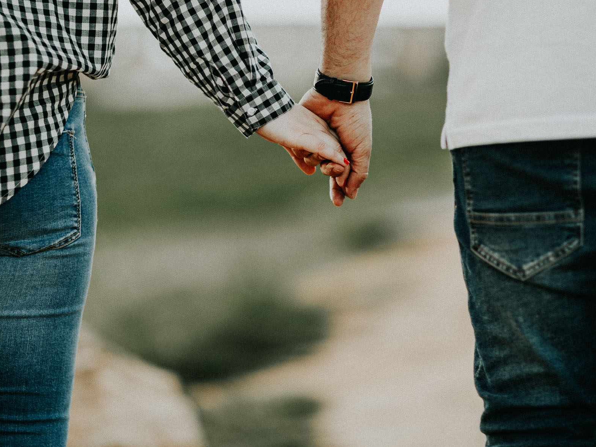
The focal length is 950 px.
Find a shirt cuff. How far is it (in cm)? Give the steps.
Position in the image: (259, 108)
Endpoints: (233, 123), (286, 92)
Apparent size = sqrt((286 - 233)^2 + (123 - 92)^2) = 61 px
Actual size: about 7.6 cm
Depth = focal length * actual size / apparent size = 950 * 7.6 / 61 = 118.4 cm
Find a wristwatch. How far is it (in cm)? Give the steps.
Position in the image: (342, 88)
Endpoints: (313, 83), (370, 93)
Apparent size = sqrt((370 - 313)^2 + (93 - 83)^2) = 58 px
Actual size: about 7.7 cm
Depth = focal length * actual size / apparent size = 950 * 7.7 / 58 = 126.1 cm
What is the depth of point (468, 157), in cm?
95.8
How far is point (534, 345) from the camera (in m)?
0.93
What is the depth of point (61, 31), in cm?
100.0
